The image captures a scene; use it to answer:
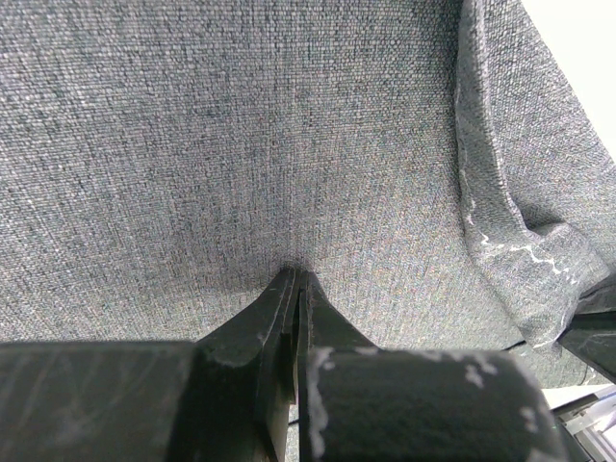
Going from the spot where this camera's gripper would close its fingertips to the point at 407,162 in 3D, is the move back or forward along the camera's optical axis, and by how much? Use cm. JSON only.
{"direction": "back", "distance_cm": 2.0}

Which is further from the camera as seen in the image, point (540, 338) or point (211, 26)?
point (540, 338)

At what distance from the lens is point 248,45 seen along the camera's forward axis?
0.090m

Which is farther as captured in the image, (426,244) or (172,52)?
(426,244)

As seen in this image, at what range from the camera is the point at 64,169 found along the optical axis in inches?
3.71

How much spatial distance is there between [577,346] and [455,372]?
284 mm

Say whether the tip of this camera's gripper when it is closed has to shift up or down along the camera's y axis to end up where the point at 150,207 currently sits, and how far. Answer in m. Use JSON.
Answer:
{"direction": "up", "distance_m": 0.024}

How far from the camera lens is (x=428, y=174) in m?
0.136

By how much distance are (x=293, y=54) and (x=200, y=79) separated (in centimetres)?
2.4

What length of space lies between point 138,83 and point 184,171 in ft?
0.084

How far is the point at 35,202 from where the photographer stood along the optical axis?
0.098m

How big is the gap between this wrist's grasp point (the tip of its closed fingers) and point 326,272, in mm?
12

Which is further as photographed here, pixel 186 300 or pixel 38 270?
pixel 186 300

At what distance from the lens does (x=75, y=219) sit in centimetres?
10.4

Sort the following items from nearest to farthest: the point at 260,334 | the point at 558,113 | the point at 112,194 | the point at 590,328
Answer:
the point at 260,334 → the point at 112,194 → the point at 558,113 → the point at 590,328

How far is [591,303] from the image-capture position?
249mm

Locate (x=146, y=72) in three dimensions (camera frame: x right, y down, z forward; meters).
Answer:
(-0.038, -0.038, 0.087)

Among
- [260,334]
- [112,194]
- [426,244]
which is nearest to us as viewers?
[260,334]

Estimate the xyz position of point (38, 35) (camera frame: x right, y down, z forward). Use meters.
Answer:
(-0.056, -0.041, 0.076)

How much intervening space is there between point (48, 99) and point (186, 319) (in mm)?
90

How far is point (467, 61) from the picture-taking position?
0.107 m

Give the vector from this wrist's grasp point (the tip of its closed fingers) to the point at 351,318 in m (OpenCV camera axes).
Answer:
(0.024, 0.025, 0.035)

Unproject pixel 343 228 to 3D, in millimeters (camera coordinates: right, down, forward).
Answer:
(11, -2, 140)

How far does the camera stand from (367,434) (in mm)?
29

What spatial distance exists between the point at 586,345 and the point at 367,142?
0.232m

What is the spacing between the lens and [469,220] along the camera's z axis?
0.158 metres

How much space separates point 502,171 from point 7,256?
162 millimetres
